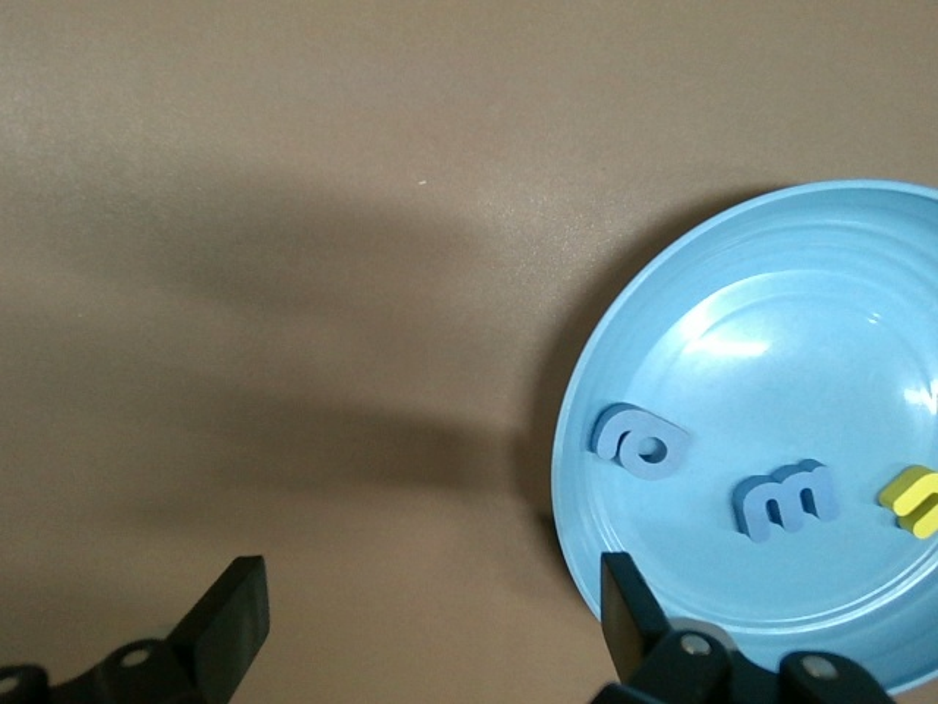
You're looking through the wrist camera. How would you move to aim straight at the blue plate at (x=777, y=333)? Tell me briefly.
Approximately 0.125 meters to the right and 0.062 meters up.

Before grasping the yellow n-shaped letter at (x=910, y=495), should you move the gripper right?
yep

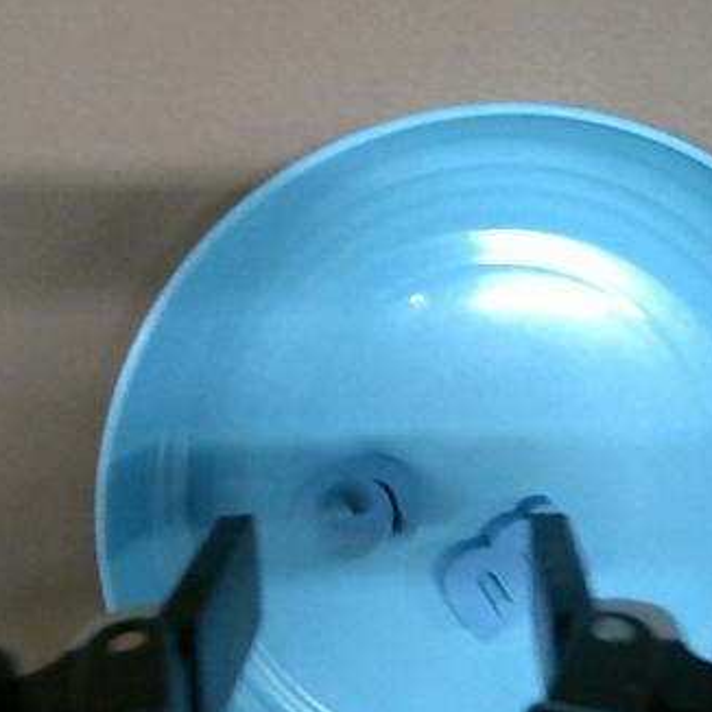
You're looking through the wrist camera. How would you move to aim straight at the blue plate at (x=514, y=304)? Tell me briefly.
Approximately 0.028 meters to the right and 0.037 meters up.

